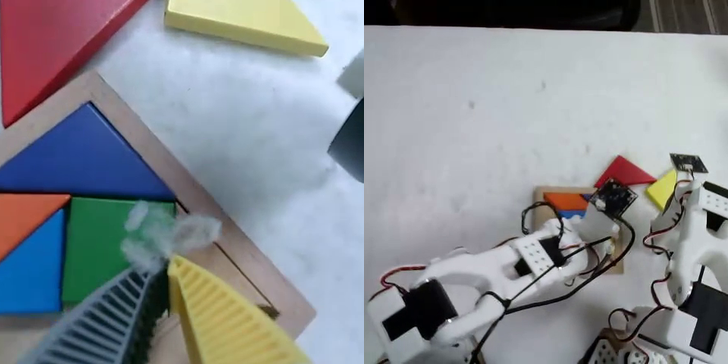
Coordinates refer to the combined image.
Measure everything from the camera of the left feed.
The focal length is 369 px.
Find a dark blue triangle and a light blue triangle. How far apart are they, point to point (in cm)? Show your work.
Dark blue triangle: pixel (80, 155), depth ≈ 13.1 cm
Light blue triangle: pixel (20, 275), depth ≈ 12.0 cm
Difference across the image ≈ 4.3 cm
Depth difference = 13.1 − 12.0 = 1.1 cm
Distance = √(difference across the image² + depth difference²) = √(4.3² + 1.1²) = 4.4 cm
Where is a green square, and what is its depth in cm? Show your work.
Pixel: (103, 246)
Opposite edges: (66, 251), (124, 256)
Size in pixels = √((124 − 66)² + (256 − 251)²) = 58 px
Actual size ≈ 1.9 cm
Distance from the camera = focal length × actual size ÷ size in pixels = 369 × 1.9 ÷ 58 = 12.1 cm
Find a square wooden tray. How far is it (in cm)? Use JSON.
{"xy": [197, 192], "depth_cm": 13.4}
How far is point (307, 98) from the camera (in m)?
0.158
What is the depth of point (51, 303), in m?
0.119
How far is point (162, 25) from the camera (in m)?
0.158
